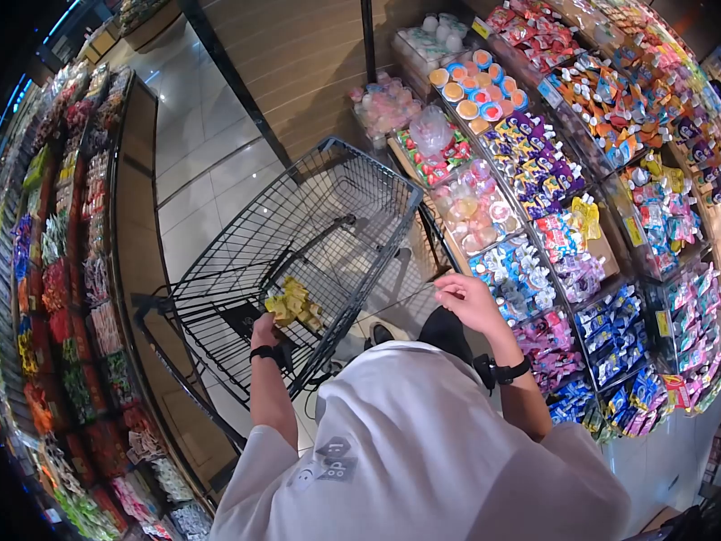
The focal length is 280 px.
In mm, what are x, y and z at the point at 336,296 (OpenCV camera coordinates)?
(-101, 107, 1140)

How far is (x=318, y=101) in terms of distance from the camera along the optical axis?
3.426 feet

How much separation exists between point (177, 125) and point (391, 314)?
228.3cm

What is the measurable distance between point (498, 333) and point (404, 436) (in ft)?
0.817

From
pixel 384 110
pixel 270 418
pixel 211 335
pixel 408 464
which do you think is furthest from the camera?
pixel 384 110

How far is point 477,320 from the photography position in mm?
437

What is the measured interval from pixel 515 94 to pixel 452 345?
2.524 ft

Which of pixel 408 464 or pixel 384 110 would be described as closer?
pixel 408 464

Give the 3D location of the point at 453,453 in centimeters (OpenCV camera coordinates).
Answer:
(9.4, 19.4, 23.4)

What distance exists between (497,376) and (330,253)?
0.870 metres

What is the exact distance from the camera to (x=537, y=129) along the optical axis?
59.1cm

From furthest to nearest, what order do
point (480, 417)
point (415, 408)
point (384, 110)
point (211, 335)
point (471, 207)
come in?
1. point (384, 110)
2. point (471, 207)
3. point (211, 335)
4. point (415, 408)
5. point (480, 417)

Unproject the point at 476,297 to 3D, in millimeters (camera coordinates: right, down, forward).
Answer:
(199, 47, 445)

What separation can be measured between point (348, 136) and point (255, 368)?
1272mm

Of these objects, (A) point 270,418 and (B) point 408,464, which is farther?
(A) point 270,418

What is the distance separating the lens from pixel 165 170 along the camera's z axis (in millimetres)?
1683

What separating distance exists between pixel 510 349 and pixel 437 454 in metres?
0.250

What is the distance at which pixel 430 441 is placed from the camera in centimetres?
25.7

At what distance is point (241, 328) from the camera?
0.831m

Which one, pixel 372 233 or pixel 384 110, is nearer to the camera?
pixel 384 110

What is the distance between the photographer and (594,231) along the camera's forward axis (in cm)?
59.1

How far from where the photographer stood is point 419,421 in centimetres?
29.5

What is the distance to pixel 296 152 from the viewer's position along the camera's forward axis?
51.90 inches
